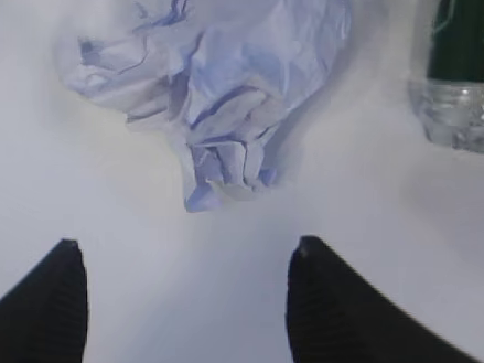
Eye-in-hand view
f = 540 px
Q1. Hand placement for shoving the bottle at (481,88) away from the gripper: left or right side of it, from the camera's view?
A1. Left.

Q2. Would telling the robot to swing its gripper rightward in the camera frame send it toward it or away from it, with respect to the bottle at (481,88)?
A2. Toward it.

